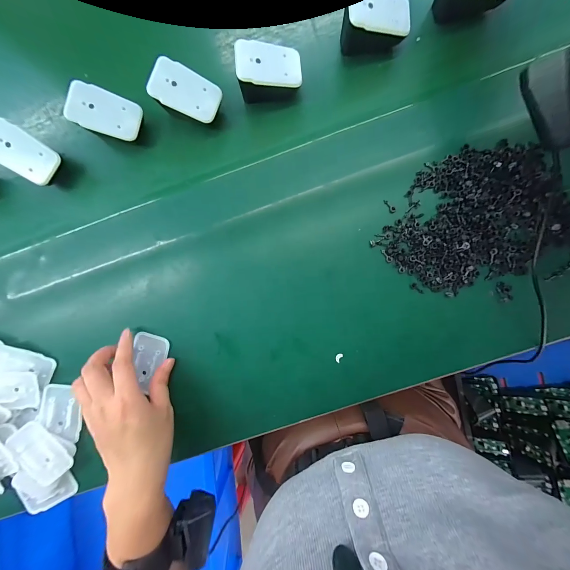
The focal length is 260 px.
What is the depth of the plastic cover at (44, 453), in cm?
28.8
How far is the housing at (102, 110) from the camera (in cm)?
27.0
